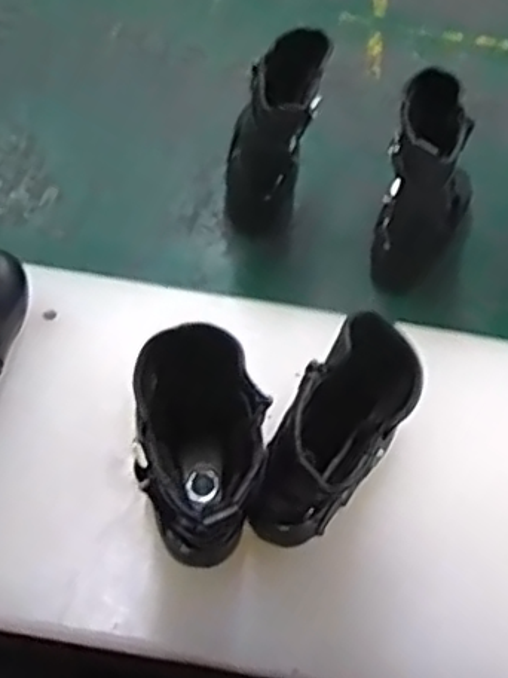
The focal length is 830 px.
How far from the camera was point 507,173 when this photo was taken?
2.520ft

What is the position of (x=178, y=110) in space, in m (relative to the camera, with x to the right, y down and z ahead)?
(-0.073, -0.222, 0.787)

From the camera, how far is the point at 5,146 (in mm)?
744

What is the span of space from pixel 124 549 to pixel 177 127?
0.430 meters

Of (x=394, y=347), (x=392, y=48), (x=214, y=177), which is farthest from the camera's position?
(x=392, y=48)

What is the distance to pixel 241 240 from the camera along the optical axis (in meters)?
0.694

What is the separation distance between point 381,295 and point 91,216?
0.837 ft

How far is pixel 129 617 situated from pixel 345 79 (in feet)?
1.834

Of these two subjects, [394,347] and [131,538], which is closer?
[394,347]

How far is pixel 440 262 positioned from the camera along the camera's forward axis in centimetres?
69.9

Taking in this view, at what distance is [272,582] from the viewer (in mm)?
492

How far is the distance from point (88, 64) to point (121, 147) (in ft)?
0.400

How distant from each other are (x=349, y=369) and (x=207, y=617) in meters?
0.190

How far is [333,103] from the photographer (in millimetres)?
805

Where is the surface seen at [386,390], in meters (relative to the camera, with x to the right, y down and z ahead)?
(0.061, 0.023, 0.387)

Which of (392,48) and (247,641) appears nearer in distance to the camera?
(247,641)

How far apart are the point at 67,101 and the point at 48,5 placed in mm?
147

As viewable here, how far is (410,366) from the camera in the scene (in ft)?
1.269

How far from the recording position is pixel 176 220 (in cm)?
70.6

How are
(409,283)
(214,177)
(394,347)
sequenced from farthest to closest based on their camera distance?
(214,177), (409,283), (394,347)

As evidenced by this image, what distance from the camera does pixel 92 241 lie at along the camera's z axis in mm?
693

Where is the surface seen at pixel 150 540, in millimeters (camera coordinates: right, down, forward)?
(-61, 116, 499)
